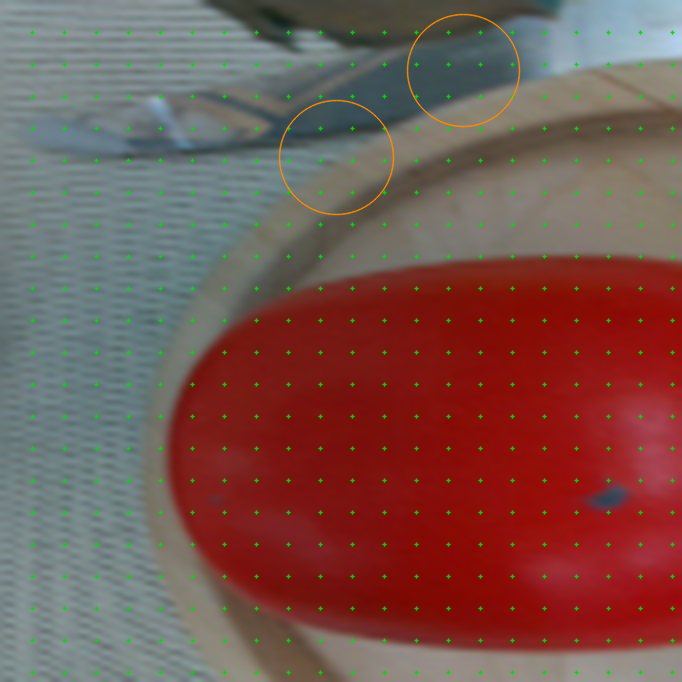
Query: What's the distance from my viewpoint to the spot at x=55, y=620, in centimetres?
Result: Maybe 18.3 cm.
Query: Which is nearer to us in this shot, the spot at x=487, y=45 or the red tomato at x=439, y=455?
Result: The red tomato at x=439, y=455 is nearer the lens.
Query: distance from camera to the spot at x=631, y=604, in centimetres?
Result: About 7.3 cm from the camera.
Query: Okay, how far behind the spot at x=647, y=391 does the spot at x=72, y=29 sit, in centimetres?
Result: About 10.4 cm further away.
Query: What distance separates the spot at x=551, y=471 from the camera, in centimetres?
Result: Maybe 7.3 cm.
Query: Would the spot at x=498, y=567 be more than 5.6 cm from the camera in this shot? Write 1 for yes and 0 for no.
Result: 1
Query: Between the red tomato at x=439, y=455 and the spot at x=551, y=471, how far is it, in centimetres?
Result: 1.0 cm
